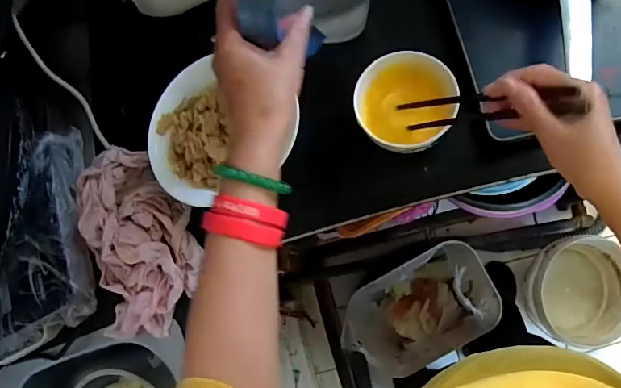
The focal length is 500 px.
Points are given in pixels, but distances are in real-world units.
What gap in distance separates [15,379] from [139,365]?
0.209 metres

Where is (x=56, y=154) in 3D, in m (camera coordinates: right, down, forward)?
(-0.324, -0.069, 0.574)

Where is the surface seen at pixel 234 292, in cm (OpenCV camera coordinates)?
(-5.5, 6.7, 34.8)

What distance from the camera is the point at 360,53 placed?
0.598 meters

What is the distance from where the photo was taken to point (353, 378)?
4.050ft

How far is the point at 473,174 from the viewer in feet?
1.743

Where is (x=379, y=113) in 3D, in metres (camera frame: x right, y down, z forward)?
(0.068, -0.084, 0.509)

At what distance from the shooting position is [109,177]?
0.562 meters

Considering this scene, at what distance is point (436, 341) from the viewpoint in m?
1.086

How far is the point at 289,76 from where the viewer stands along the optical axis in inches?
14.93

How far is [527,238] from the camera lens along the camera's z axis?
1218mm

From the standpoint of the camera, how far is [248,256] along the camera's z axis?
1.150ft

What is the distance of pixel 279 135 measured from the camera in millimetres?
373
